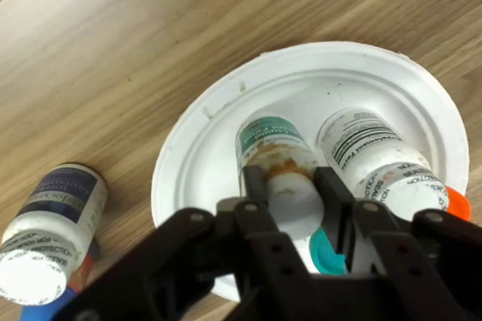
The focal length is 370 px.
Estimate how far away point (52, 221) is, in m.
0.206
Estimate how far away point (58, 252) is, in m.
0.196
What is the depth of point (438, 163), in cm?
25.2
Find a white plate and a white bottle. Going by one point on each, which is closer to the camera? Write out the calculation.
White plate: at (334, 76), depth: about 23.0 cm
White bottle: at (51, 228), depth: about 20.3 cm
Depths: 20.3 < 23.0
Closer: white bottle
